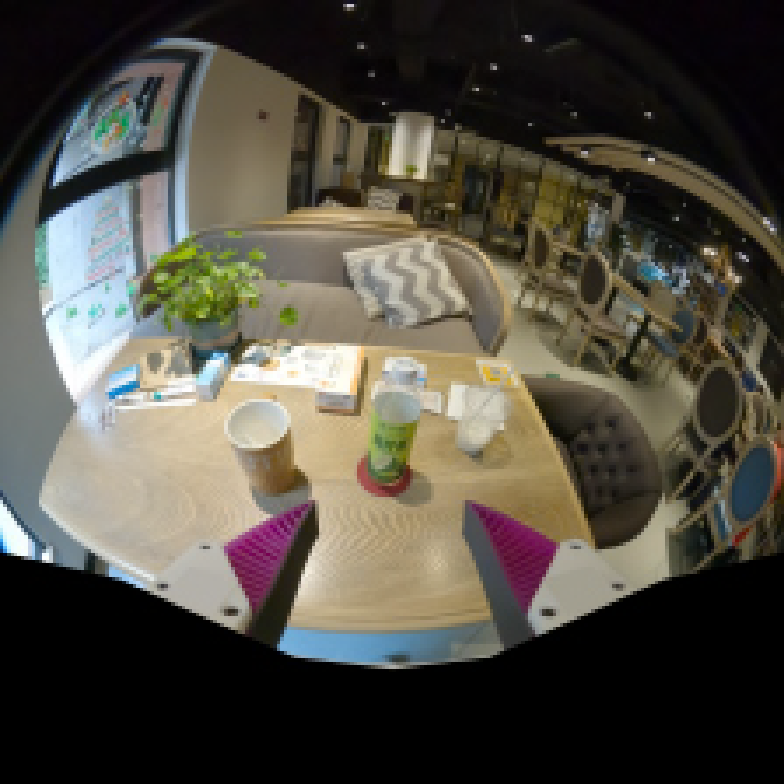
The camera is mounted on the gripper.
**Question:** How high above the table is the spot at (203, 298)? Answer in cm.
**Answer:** around 17.6 cm

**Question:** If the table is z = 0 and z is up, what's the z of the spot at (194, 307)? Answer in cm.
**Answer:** around 15.6 cm

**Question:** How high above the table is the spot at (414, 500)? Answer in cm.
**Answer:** around 0.0 cm

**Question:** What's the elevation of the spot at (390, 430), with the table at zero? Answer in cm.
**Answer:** around 14.2 cm

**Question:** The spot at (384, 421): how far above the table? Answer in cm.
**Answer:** around 15.4 cm

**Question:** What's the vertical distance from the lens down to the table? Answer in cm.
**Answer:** around 42.7 cm

